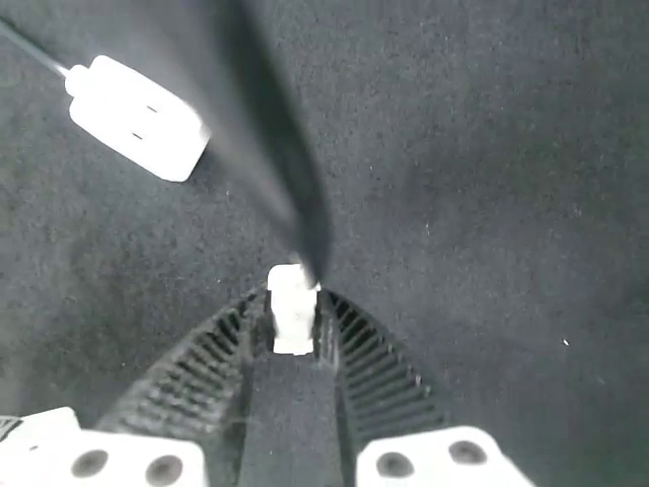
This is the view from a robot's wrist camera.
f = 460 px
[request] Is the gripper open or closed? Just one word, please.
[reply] Closed
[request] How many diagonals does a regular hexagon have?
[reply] A regular hexagon has nine diagonals.
[request] Is it the case that the spot at (260,24) lies farther from the camera than the spot at (113,354)?
[reply] Nope.
[request] What distance separates the spot at (575,124) from the small white plug located at (292,304)? Report lengths in centimetres. Reply in plain English.
[reply] It comes to 15.0 centimeters.
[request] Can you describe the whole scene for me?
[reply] A gripper with two dark, ribbed fingers on white mounts holds a small white object over a dark, fabric-like surface. At the upper left lies a white block with two slots and a cord coming out of one end. A blurry dark cable or strap hangs down close to the camera, ending near the held object.
[request] Work out whether the small white plug located at (292,304) or the spot at (386,446) is the more distant one. Reply in plain English.
[reply] The small white plug located at (292,304) is deeper.
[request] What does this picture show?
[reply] It shows a gripper with ribbed black fingers holding a small white piece above a dark surface, with a white slotted socket on a cord nearby.
